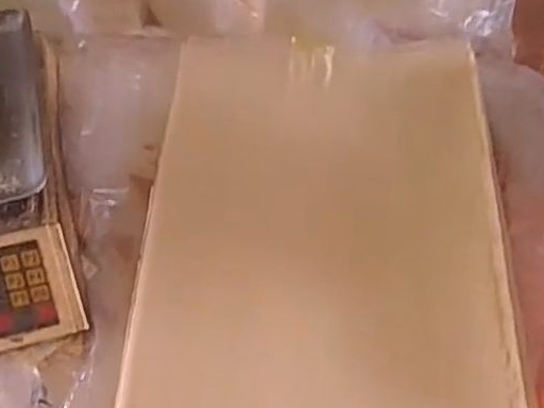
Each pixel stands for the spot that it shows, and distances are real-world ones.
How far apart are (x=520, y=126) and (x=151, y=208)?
0.389m

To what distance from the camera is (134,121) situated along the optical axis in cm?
66.7

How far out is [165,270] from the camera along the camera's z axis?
0.562 m

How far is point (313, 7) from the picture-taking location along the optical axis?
2.460 ft

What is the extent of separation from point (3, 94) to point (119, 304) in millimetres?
222

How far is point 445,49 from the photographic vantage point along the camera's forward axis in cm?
70.2

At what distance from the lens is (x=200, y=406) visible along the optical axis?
50.4 cm

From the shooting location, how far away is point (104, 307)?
0.550 m

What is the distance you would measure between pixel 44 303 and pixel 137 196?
14.3 centimetres

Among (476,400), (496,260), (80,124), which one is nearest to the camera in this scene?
(476,400)

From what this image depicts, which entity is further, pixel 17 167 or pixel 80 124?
pixel 80 124

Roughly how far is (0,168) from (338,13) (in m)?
0.432

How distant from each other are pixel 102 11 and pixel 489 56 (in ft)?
1.480

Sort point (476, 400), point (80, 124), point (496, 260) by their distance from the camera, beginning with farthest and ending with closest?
point (80, 124), point (496, 260), point (476, 400)

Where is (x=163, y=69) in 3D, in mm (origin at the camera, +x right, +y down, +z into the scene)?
(-126, -155, 705)

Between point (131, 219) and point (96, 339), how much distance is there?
0.407 ft

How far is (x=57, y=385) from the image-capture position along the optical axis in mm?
510

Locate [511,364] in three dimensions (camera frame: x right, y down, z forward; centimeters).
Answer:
(19.9, 13.4, 51.8)

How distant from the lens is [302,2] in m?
0.753

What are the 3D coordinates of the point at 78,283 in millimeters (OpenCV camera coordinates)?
(-173, 70, 543)

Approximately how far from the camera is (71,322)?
1.740ft

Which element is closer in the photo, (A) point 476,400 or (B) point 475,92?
(A) point 476,400

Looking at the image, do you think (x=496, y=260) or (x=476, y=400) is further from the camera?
(x=496, y=260)
